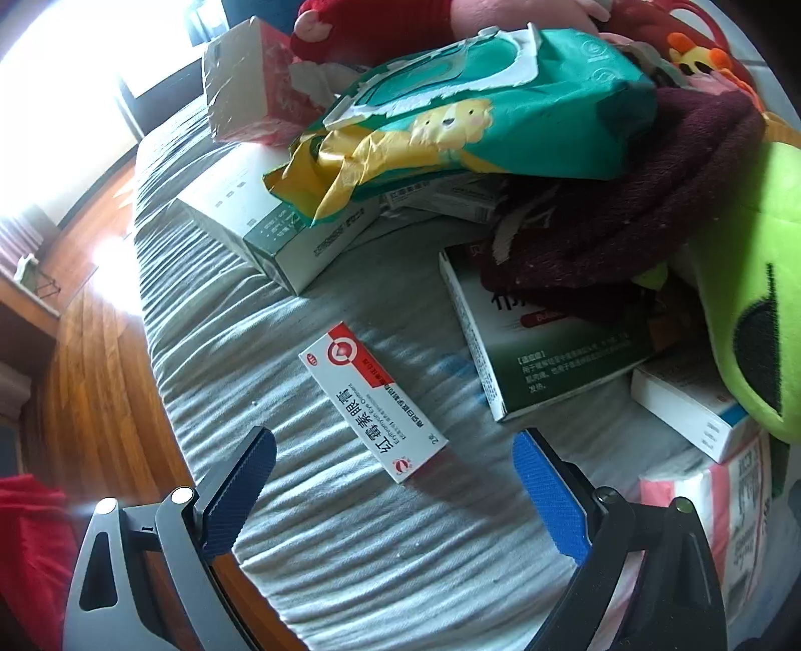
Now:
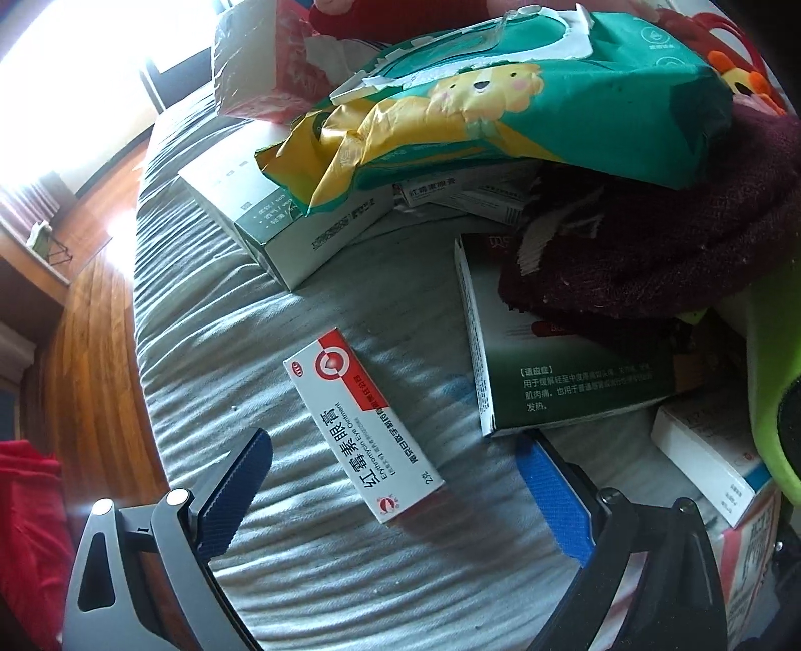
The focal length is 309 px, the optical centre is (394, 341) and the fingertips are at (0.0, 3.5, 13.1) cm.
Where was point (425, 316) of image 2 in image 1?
[417, 306]
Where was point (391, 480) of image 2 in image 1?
[402, 443]
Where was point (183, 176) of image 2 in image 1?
[183, 199]
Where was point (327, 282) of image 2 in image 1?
[329, 284]
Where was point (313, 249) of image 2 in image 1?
[314, 256]
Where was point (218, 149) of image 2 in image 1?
[213, 173]
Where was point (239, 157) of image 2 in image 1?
[236, 179]
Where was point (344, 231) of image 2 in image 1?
[340, 238]
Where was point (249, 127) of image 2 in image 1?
[238, 150]
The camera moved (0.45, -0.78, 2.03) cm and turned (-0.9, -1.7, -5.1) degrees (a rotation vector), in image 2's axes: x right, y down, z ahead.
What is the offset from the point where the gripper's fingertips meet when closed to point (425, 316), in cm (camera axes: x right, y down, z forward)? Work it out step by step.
Same point in image 1: (417, 306)
Lens distortion: small
Without the rotation = (417, 306) rotated by (0.9, 1.7, 5.1) degrees = (430, 304)
Parallax in y = 304 - 316 = -12 px
Pixels from centre = 304 - 341 = -37 px
Depth = (focal length · move down - pixels from centre · move ahead) / parallax = (309 · (-0.78) - (-37) · 2.03) / (-12) = (-241.02 - (-75.11)) / (-12) = -165.91 / (-12) = 13.8 cm
Right of the camera = (x - centre x) · depth / focal length = (425 - 394) · 13.8 / 309 = 1.4 cm
Down from the camera = (y - centre y) · depth / focal length = (316 - 341) · 13.8 / 309 = -1.1 cm
Offset = (right, down, depth) - fingertips = (1.4, -1.1, 13.8) - (0.0, 3.5, 13.1) = (1.4, -4.6, 0.7) cm
Would closing now pinch that exact spot? no
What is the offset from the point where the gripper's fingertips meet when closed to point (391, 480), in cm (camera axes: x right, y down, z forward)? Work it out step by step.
Same point in image 1: (402, 443)
Lens distortion: too large to triangulate
Depth ≈ 9.6 cm
Right of the camera ≈ -0.1 cm
Down from the camera ≈ 4.6 cm
Offset = (right, down, depth) - fingertips = (-0.1, 4.6, 9.6) - (0.0, 3.5, 13.1) = (-0.1, 1.1, -3.5) cm
Would closing now pinch that exact spot? maybe
